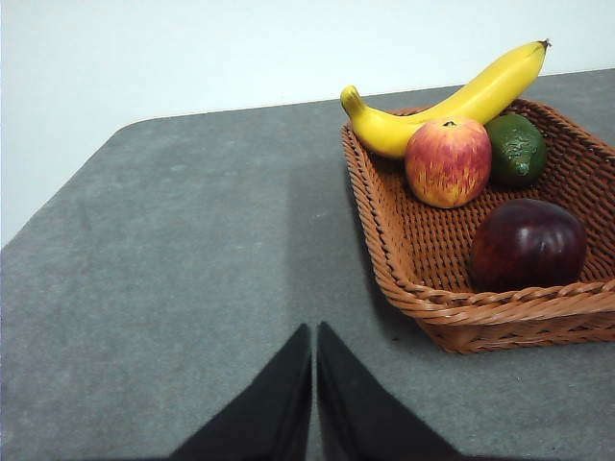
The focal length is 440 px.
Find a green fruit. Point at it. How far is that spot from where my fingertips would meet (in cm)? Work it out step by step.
Where the fingertips would meet: at (318, 336), depth ≈ 12.3 cm
Green fruit: at (517, 143), depth ≈ 35.9 cm
Ahead = object depth − fingertip depth = 35.9 − 12.3 = 23.6 cm
Right of the fingertips ≈ 16.5 cm
Down from the fingertips ≈ -10.1 cm
Straight-line distance = √(ahead² + right² + down²) = √(23.6² + 16.5² + (-10.1)²) = 30.5 cm
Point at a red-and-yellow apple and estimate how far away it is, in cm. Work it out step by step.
Position in the image: (447, 162)
Edge pixels: (447, 117), (447, 207)
Size in pixels = 207 − 117 = 90 px
Actual size ≈ 7.3 cm
Distance from the camera = focal length × actual size / size in pixels = 440 × 7.3 / 90 = 35.7 cm
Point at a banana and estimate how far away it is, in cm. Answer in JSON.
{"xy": [382, 132], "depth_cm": 38.7}
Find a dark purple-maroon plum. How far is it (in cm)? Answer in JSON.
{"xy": [530, 242], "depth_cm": 24.4}
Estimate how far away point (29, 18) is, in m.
0.609
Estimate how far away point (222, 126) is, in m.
0.645
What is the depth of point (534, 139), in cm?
35.9
